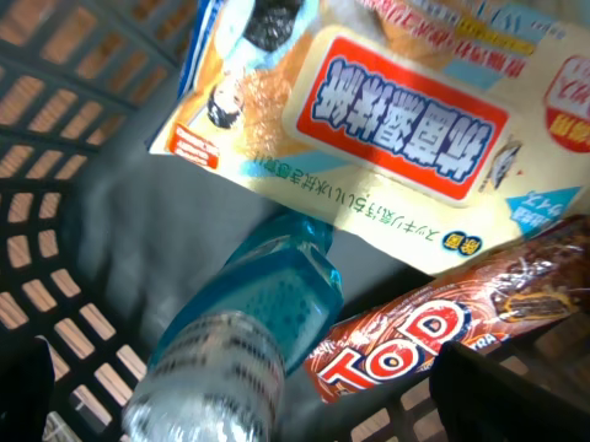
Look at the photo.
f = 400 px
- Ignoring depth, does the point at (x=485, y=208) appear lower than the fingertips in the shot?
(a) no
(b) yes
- a
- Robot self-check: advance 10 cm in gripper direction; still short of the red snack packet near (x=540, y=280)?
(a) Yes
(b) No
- b
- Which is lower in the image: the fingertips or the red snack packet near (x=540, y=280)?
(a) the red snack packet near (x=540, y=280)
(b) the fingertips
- b
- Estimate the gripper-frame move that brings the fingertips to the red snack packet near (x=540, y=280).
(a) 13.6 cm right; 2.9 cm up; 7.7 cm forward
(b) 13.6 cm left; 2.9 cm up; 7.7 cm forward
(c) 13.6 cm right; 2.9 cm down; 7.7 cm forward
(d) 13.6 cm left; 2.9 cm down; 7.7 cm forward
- c
